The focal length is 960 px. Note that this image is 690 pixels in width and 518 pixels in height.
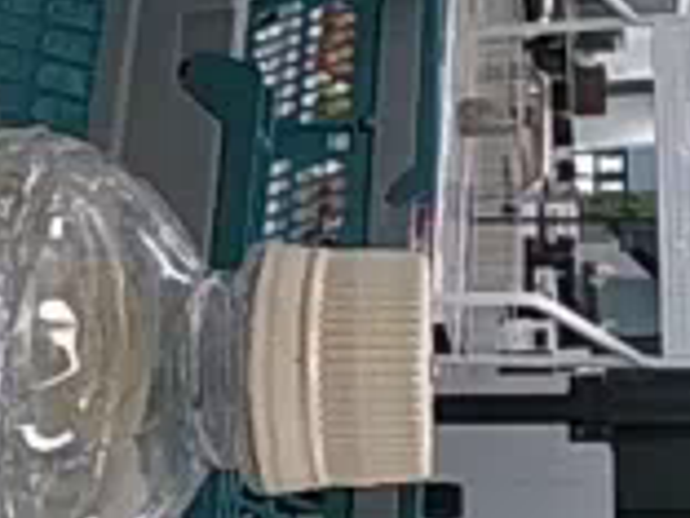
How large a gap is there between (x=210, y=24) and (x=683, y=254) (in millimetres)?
1438

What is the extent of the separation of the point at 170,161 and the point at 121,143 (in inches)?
0.67

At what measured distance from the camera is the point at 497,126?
172.8cm

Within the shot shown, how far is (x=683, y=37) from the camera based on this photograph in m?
1.808

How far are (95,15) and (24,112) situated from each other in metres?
0.046

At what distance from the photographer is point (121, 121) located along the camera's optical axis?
1.038 feet

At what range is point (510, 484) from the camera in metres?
2.250

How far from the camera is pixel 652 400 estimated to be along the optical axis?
1.499 m

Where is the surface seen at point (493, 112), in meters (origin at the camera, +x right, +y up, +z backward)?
(0.261, 0.252, -1.722)

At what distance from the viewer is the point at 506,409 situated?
5.097ft

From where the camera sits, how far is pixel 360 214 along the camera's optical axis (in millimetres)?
618

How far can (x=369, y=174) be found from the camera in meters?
0.627

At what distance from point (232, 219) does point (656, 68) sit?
164.4cm

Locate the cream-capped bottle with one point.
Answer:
(347, 369)

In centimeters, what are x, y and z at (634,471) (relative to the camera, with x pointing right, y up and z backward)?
(47.4, -34.8, -153.2)
